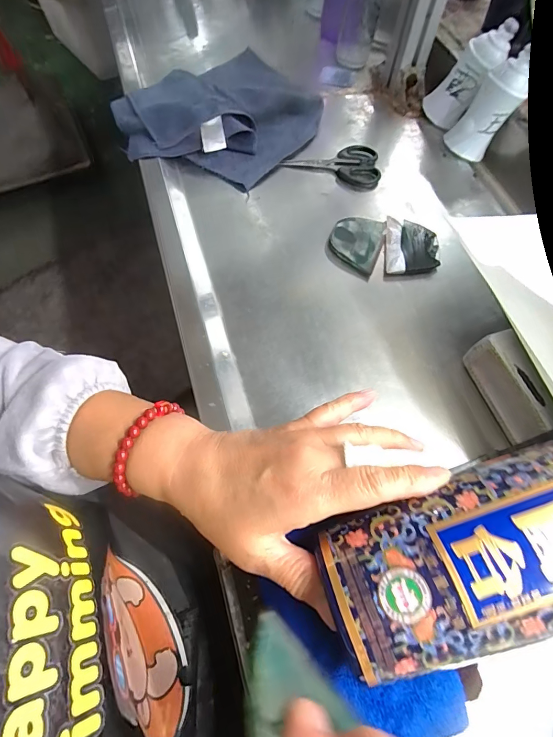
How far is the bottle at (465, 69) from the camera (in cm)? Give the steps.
Edges: (514, 18), (430, 123)
Physical size ≈ 18.1 cm
Size in pixels = √((514 - 430)² + (123 - 18)²) = 134 px
Focal length ≈ 380 px
Distance = focal length × physical size / size in pixels = 380 × 18.1 / 134 = 51.3 cm
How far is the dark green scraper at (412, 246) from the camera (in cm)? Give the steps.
Edges: (389, 216), (389, 276)
Physical size ≈ 6.9 cm
Size in pixels = 276 - 216 = 60 px
Distance = focal length × physical size / size in pixels = 380 × 6.9 / 60 = 43.7 cm
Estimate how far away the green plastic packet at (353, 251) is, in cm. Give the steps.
Edges: (384, 222), (362, 277)
Physical size ≈ 6.7 cm
Size in pixels = √((384 - 362)² + (277 - 222)²) = 59 px
Distance = focal length × physical size / size in pixels = 380 × 6.7 / 59 = 43.2 cm
